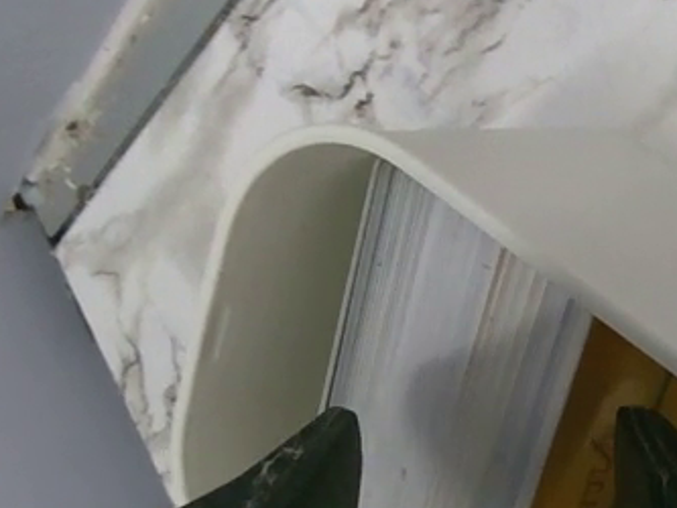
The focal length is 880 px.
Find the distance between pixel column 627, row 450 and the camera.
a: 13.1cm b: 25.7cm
a: 13.1cm
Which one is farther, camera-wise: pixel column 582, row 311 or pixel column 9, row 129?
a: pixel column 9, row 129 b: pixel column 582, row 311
a: pixel column 9, row 129
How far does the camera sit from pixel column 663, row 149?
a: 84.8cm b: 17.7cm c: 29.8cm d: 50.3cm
b: 17.7cm
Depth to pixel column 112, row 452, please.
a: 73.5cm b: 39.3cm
b: 39.3cm
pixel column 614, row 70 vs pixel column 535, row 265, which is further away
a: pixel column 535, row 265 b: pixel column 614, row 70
b: pixel column 614, row 70
